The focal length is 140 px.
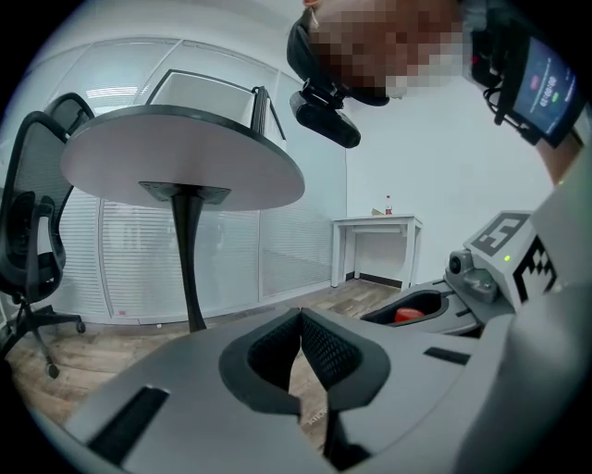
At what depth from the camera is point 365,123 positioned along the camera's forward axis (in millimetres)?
1509

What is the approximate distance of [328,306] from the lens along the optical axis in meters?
1.002

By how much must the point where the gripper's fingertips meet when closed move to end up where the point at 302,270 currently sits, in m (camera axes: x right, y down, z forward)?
(0.029, 0.245, 1.128)

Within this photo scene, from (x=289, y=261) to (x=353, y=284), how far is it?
868mm

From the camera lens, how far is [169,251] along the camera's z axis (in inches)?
25.33

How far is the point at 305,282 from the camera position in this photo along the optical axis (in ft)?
4.158

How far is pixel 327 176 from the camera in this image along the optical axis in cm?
143.0

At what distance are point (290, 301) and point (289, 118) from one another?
5.449 feet

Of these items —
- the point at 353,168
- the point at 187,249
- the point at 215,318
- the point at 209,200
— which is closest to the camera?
the point at 187,249

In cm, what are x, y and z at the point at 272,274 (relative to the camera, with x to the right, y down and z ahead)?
(-19.7, 28.5, 105.0)

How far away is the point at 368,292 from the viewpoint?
4.162ft

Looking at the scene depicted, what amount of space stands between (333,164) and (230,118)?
123.0cm

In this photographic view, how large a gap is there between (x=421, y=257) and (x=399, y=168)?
989 millimetres

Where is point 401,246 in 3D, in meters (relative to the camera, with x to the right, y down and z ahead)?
(1.141, 0.099, 1.329)

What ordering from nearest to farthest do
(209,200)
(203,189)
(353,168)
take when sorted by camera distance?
(203,189) < (209,200) < (353,168)

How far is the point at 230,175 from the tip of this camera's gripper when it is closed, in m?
0.307

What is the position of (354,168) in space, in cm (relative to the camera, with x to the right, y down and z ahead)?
(73.7, -90.6, 163.3)

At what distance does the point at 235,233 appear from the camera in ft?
2.887

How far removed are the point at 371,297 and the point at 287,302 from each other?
0.763m

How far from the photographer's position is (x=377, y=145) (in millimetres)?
1411

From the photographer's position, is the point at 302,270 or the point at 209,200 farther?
the point at 302,270

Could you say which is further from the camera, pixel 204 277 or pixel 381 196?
pixel 381 196

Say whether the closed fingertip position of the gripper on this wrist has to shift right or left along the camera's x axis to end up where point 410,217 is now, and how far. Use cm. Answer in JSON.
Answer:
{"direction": "right", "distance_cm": 80.8}

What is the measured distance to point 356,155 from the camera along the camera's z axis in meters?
1.615

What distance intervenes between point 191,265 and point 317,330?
0.505 meters

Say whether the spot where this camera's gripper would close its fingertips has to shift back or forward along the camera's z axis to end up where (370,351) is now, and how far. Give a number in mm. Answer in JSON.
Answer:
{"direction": "back", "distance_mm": 61}
